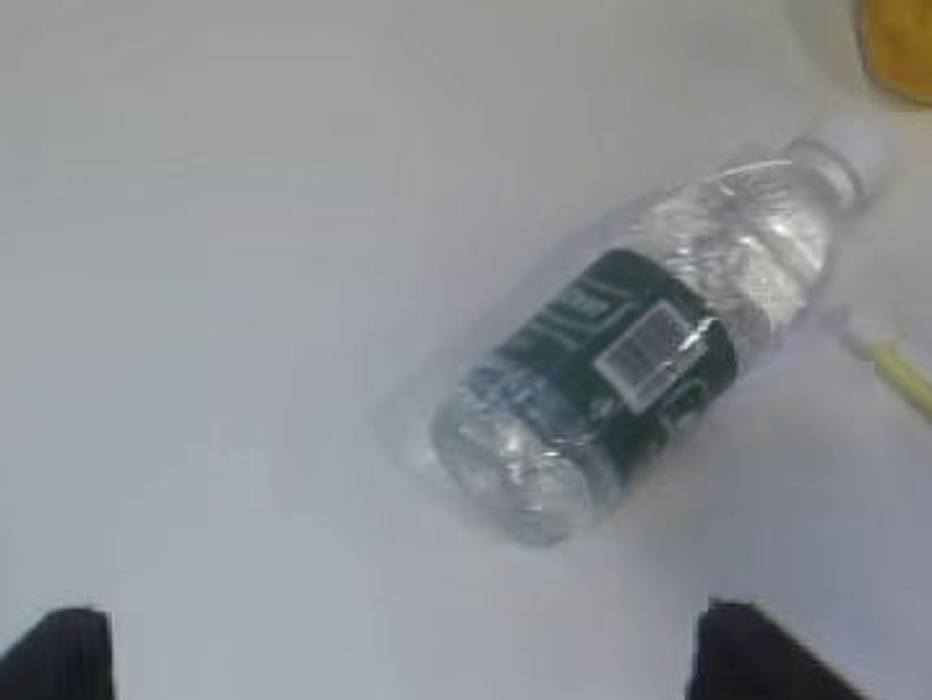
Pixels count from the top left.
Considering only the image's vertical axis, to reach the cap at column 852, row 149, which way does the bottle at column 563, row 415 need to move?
up
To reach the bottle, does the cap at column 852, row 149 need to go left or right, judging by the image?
left
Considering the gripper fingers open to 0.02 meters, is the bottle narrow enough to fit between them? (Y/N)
N
